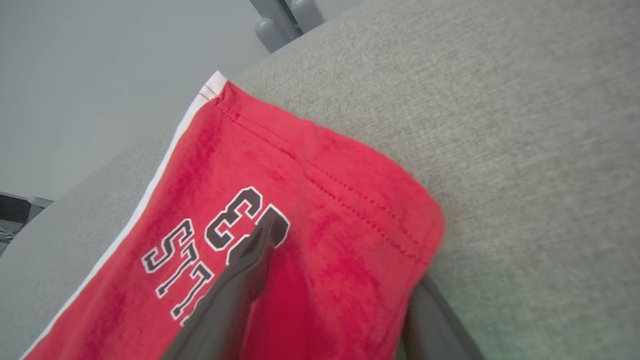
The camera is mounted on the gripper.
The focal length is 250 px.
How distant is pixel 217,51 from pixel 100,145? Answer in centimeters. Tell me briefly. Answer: Roughly 48.5 centimeters in a straight line.
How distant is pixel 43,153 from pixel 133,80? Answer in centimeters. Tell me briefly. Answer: Roughly 44.5 centimeters in a straight line.
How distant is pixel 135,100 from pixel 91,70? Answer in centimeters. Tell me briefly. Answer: Roughly 9.6 centimeters in a straight line.
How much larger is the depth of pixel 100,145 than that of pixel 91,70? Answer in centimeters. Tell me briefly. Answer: Around 20.7 centimeters deeper.
